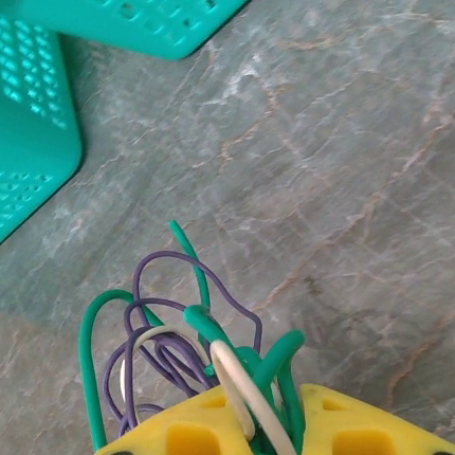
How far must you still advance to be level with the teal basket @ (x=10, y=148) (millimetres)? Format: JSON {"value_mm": 130}
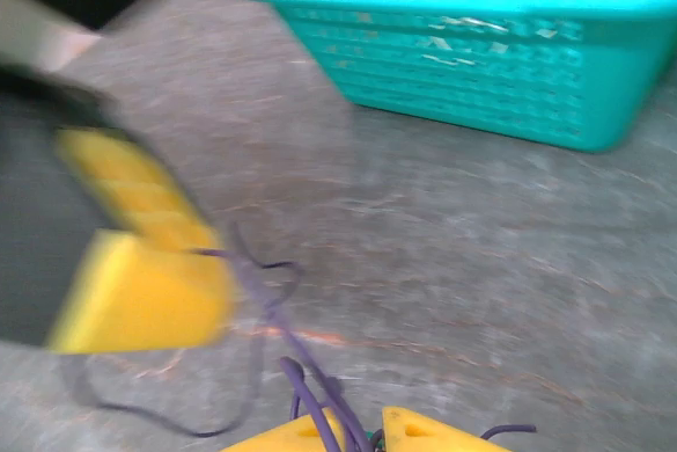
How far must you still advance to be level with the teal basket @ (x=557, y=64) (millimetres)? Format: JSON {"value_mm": 146}
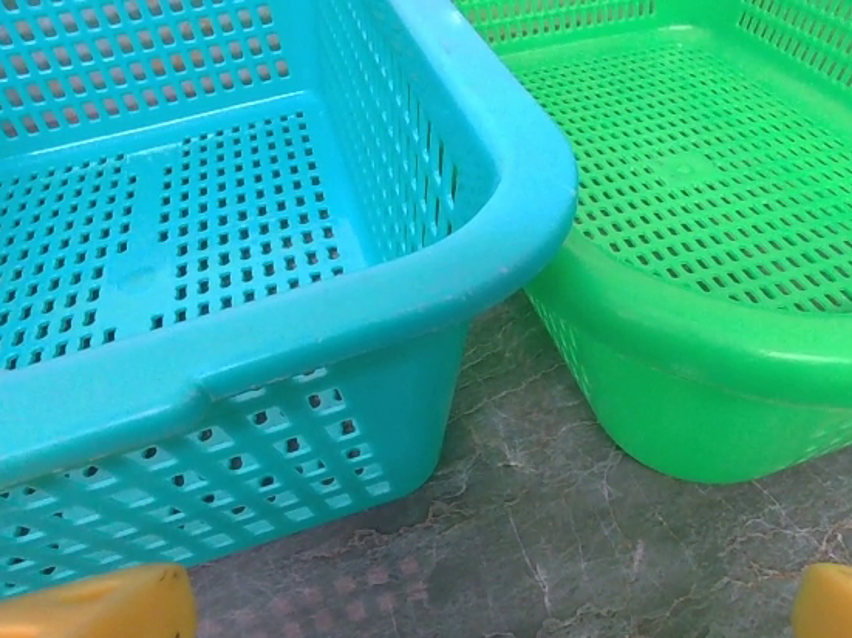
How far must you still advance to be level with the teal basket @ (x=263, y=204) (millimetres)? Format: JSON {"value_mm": 219}
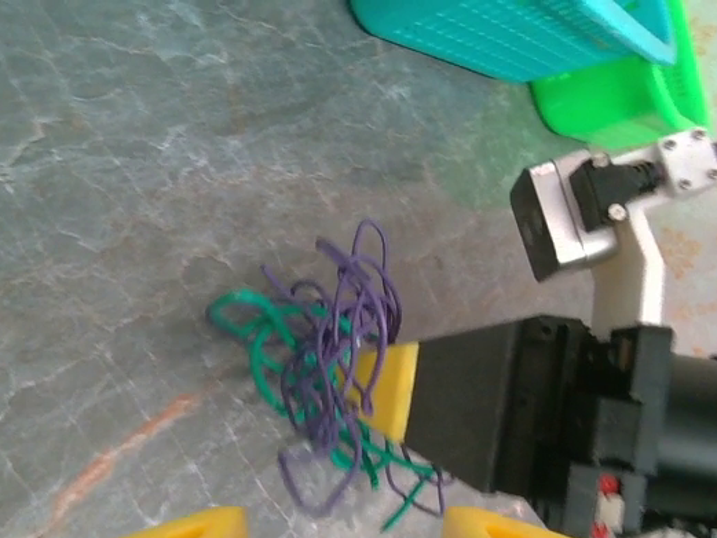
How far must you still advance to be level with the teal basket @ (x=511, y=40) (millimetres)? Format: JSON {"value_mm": 291}
